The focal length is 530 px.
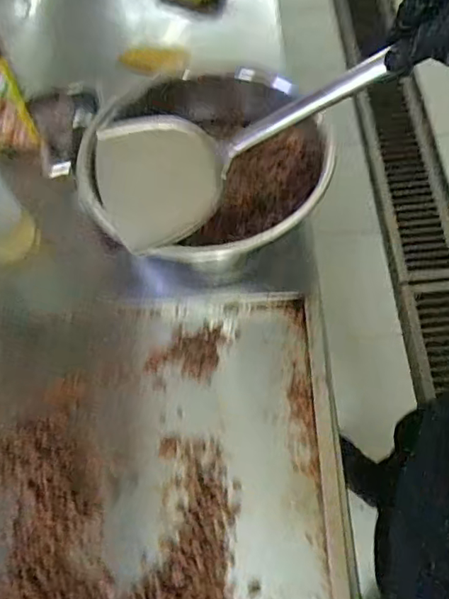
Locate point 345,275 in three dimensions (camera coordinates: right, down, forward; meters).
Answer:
(0.386, -0.074, 1.707)

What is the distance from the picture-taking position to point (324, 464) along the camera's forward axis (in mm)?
627

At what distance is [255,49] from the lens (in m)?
1.36

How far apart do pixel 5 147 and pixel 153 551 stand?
0.72m

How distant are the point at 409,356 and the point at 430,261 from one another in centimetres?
35.5

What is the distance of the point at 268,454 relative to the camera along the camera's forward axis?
63.8cm

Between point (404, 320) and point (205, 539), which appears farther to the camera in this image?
point (404, 320)

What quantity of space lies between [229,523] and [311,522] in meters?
0.10

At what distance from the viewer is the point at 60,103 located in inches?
37.38

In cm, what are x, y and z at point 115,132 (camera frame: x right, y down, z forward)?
(-11.1, -16.9, 56.6)

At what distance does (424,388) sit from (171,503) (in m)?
1.18

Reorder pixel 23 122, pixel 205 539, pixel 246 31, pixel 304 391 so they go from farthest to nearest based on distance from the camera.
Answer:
pixel 246 31 > pixel 23 122 > pixel 304 391 > pixel 205 539

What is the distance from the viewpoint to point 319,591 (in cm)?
56.0

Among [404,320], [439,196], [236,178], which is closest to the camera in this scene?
[236,178]

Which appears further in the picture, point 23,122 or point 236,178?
point 23,122

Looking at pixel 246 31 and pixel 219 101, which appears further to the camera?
pixel 246 31

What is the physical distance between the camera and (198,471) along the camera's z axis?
0.63 m

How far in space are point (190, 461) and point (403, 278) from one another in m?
1.30

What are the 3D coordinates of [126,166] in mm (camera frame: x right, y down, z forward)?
(-98, -132, 553)

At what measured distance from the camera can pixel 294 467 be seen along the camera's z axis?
0.63 m

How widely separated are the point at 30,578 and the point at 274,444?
322 mm

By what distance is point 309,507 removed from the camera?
0.61 metres

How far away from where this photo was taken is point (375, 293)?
170.5cm
